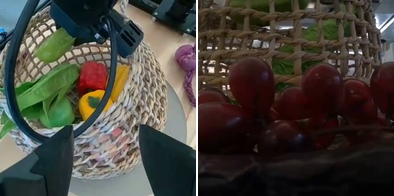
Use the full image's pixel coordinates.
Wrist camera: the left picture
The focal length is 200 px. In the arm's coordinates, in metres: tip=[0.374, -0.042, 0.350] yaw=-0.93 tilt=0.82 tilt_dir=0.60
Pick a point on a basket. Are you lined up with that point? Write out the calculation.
Basket: pixel (105, 134)
Going straight down, the gripper lands at: (87, 178)
Error right in the image ≈ 0.020 m
Error up in the image ≈ 0.047 m
Image right, in the arm's axes = (cos(yaw), sin(yaw)) = (cos(-0.93), sin(-0.93)) = (0.598, -0.802)
Image up, in the arm's axes = (-sin(yaw), cos(yaw)) = (0.802, 0.598)
Move = error right · image right + error up · image up = 0.020 · (0.598, -0.802) + 0.047 · (0.802, 0.598) = (0.050, 0.012) m
New position = tip + move = (0.374, -0.042) + (0.050, 0.012) = (0.424, -0.030) m
Length of the move = √(0.050² + 0.012²) = 0.051 m
Lined up (within 0.02 m)? 0.051 ≥ 0.02, so no
